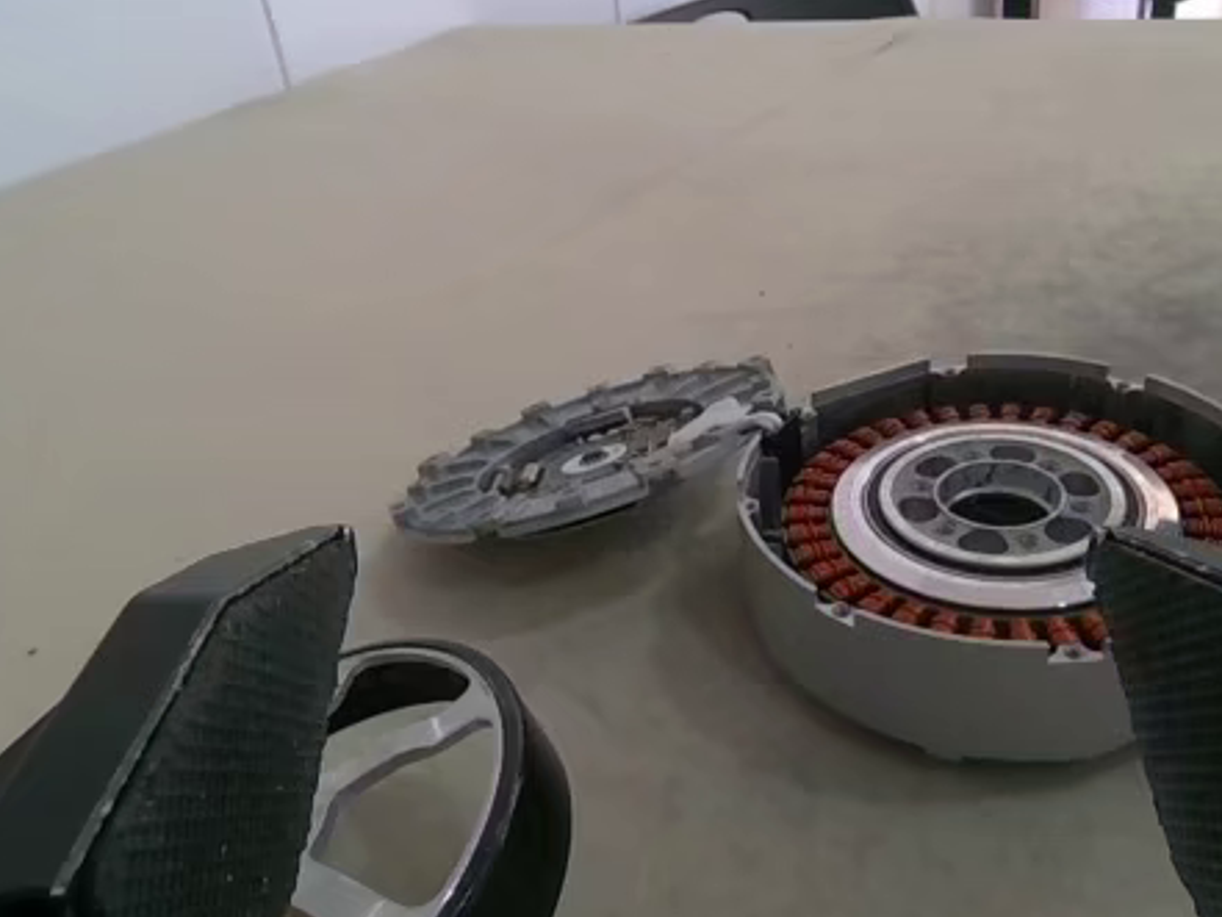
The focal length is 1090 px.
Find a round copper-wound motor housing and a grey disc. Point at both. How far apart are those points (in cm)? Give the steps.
Round copper-wound motor housing: pixel (924, 511), depth: about 19.7 cm
Grey disc: pixel (586, 455), depth: about 24.4 cm
Offset across the image: about 6.4 cm
Depth offset = 24.4 - 19.7 = 4.7 cm
Distance = sqrt(offset across the image^2 + depth offset^2) = sqrt(6.4^2 + 4.7^2) = 7.9 cm
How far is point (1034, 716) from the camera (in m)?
0.159
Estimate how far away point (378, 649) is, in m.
0.169
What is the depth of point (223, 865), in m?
0.073
